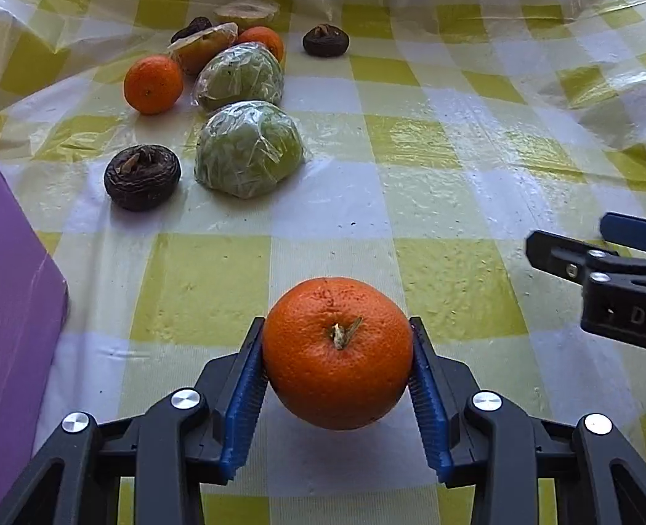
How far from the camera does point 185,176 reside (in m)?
0.20

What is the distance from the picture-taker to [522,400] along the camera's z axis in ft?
0.44

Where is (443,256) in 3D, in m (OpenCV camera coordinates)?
(0.058, -0.002, 0.178)

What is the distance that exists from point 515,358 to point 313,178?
0.14m

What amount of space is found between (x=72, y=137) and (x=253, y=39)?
0.15 m

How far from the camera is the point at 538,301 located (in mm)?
165

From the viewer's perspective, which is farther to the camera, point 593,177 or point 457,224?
point 593,177

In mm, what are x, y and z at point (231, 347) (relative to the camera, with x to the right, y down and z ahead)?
(-35, 33, 141)

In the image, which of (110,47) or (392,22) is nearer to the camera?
(110,47)

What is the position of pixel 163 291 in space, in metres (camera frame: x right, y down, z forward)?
(-0.068, 0.013, 0.153)

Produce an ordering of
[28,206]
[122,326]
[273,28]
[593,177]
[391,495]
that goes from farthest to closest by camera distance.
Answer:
1. [273,28]
2. [593,177]
3. [28,206]
4. [122,326]
5. [391,495]

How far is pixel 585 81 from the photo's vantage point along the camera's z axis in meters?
0.30

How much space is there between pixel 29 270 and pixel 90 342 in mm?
39

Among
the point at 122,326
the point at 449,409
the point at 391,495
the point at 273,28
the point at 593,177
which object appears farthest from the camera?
the point at 273,28

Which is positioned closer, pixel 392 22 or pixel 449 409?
pixel 449 409

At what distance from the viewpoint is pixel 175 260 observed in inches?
6.42

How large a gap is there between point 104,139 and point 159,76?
0.182ft

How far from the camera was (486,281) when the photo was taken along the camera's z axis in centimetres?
17.0

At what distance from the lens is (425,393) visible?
3.47 inches

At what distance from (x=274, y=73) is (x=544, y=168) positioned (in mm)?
204

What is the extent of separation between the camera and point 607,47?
29.1 cm

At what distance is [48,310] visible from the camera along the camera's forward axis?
12.5 centimetres

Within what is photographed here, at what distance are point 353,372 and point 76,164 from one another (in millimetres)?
212
